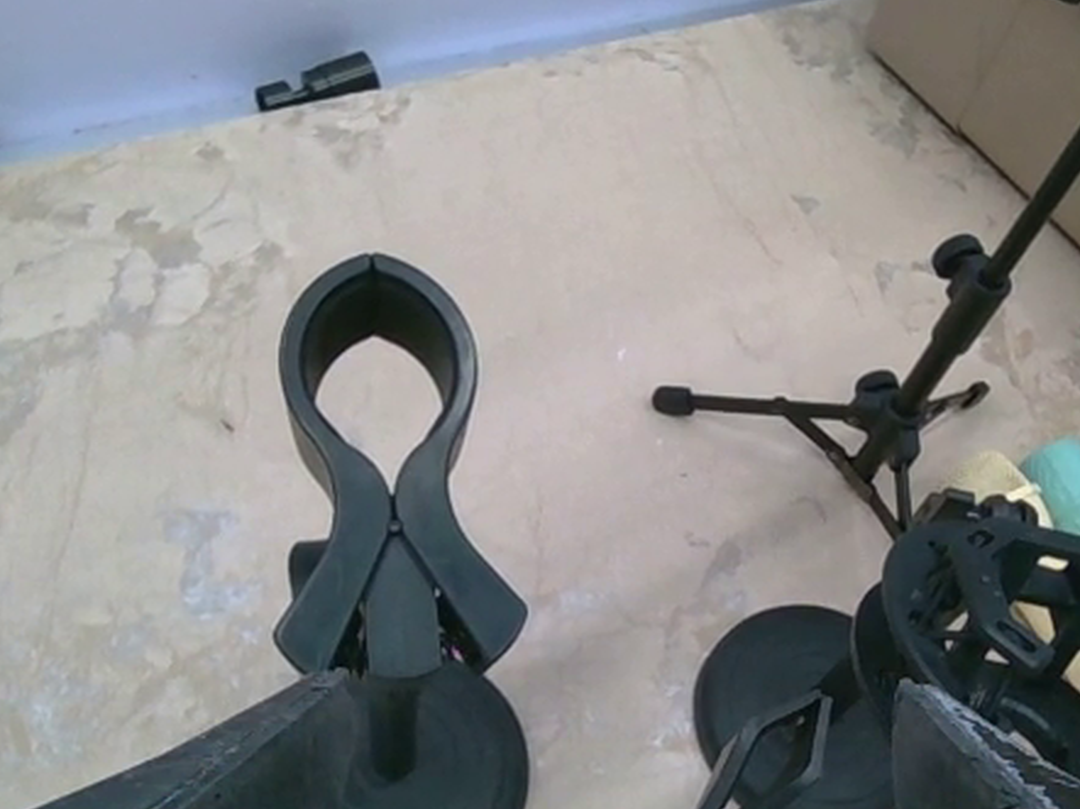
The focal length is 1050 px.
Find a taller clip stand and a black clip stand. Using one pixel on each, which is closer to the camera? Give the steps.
Taller clip stand: at (775, 656), depth: about 48.4 cm
Black clip stand: at (401, 614), depth: about 22.6 cm
Depths: 22.6 < 48.4
Answer: black clip stand
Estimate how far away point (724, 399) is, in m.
0.551
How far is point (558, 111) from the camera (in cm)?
66.4
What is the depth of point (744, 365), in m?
0.589
